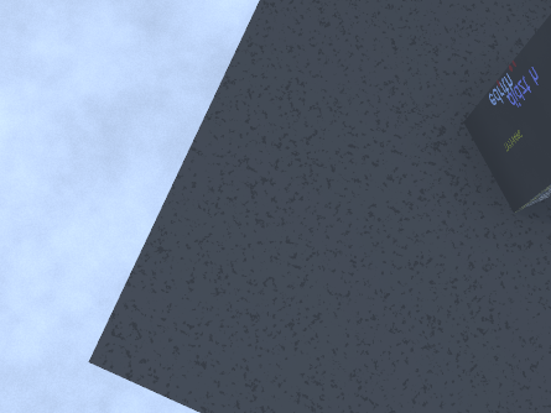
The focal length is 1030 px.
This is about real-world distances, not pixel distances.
Now find how far point (483, 131) is from point (519, 29). Use a full sentence.
The distance of point (519, 29) from point (483, 131) is about 8.1 cm.
What is the distance between point (204, 41) and point (502, 150), measured point to point? Use a full sentence.
Taking depth into account, point (204, 41) and point (502, 150) are 18.0 cm apart.
I'd like the distance from the camera to point (502, 150). Use a full sentence.
Along the camera's viewing axis, point (502, 150) is 56.5 cm out.
Assess if point (520, 129) is at a larger distance from the camera than point (519, 29).
No.
